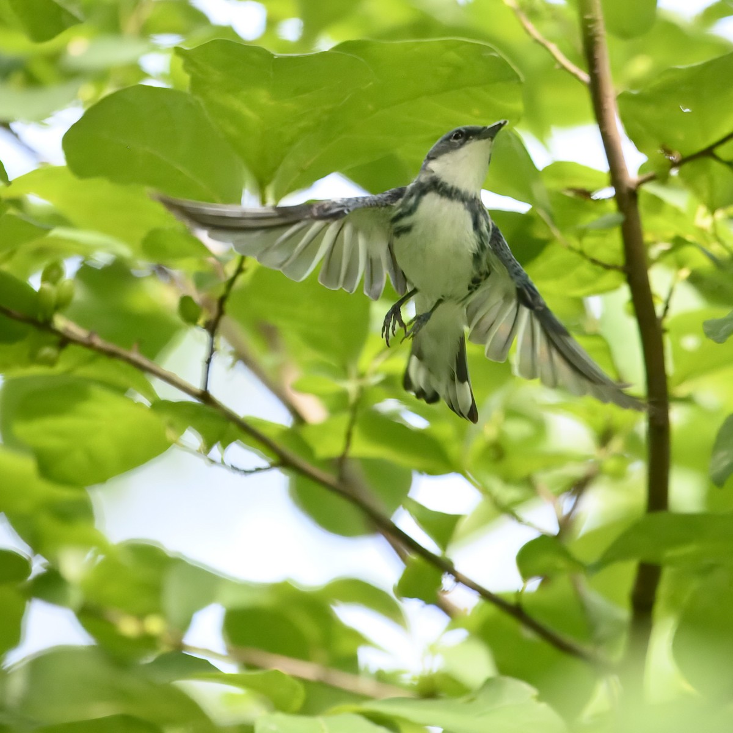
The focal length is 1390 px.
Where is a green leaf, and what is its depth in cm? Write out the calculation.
Location: (347, 102)
Endpoints: (209, 110), (520, 90)
Apparent span = √((520 - 209)² + (110 - 90)²) = 312 px
Physical span ≈ 10.9 cm
Depth = focal length · physical span / apparent span = 1390 · 10.9 / 312 = 48.6 cm
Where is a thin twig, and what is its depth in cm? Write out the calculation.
Location: (304, 670)
Endpoints: (181, 644), (414, 696)
Apparent span = √((414 - 181)² + (696 - 644)²) = 239 px
Physical span ≈ 10.0 cm
Depth = focal length · physical span / apparent span = 1390 · 10.0 / 239 = 58.2 cm
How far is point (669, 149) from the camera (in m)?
0.518
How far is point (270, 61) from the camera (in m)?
0.465
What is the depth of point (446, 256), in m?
0.530
